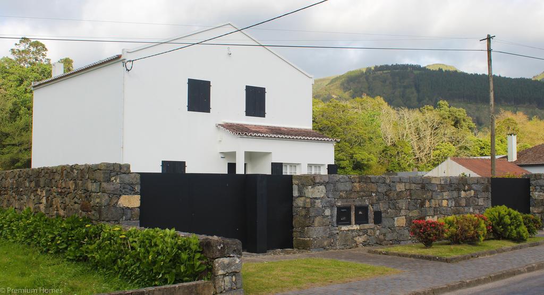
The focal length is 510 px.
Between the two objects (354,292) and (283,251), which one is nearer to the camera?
(354,292)

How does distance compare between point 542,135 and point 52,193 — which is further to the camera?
point 542,135

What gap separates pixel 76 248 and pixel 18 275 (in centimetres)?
122

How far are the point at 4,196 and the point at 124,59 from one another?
23.8 ft

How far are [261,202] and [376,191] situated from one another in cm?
377

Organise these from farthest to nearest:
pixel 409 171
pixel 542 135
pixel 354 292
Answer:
pixel 542 135, pixel 409 171, pixel 354 292

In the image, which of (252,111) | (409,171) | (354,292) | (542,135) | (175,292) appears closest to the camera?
(175,292)

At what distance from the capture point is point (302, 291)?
8.55 meters

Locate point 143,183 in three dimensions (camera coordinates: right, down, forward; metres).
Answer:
(-2.71, 0.76, 10.81)

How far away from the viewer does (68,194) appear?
10.9m

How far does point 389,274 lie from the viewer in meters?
10.2

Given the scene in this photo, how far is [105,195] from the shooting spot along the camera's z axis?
9.75 metres

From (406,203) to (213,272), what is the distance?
900cm

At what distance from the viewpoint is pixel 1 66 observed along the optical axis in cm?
4128

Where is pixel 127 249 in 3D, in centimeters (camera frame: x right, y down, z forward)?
(-234, 165, 829)

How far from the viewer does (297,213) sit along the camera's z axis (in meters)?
13.1

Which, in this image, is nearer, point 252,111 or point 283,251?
point 283,251

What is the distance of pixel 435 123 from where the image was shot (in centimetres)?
5472

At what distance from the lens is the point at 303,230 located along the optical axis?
1297 cm

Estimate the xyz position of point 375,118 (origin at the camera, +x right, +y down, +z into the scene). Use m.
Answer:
(11.13, -3.13, 54.81)

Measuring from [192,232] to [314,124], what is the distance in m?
26.6

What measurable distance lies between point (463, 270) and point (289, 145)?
12.2 m

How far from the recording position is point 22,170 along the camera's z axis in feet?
43.3
